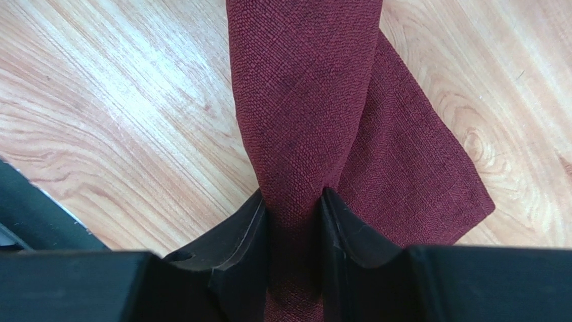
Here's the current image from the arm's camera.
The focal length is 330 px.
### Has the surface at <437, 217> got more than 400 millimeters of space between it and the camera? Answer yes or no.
no

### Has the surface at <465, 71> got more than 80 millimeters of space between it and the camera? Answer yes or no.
yes

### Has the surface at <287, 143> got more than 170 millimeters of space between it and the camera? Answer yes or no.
no

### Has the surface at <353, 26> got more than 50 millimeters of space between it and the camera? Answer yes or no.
yes

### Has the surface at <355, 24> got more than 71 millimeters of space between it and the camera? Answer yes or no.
yes

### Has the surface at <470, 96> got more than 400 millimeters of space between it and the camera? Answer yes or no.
no

